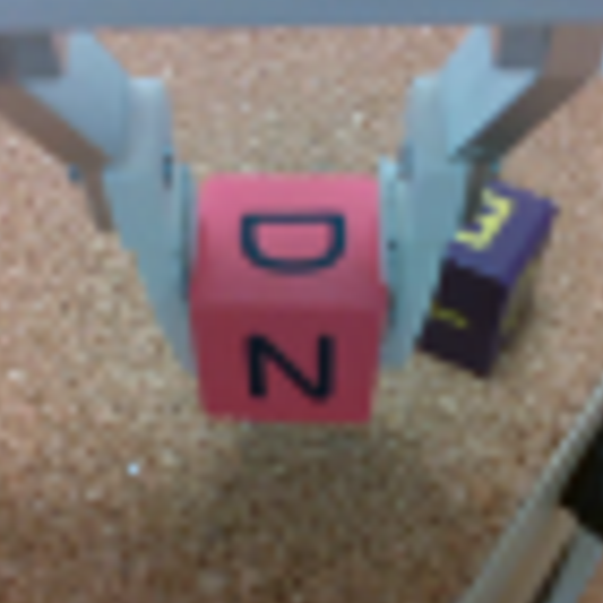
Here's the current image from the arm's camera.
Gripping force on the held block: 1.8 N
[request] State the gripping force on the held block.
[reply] 1.8 N
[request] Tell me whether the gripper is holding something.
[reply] Yes, it is.
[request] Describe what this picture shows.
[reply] A gripper holds a pinkish-red block with dark letters on it above a speckled brown surface, where a purple block with yellow markings lies to the right.
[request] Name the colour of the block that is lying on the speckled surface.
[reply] The block lying on the surface is purple.
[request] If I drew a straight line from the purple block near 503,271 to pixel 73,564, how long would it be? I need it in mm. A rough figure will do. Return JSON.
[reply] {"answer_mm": 123}
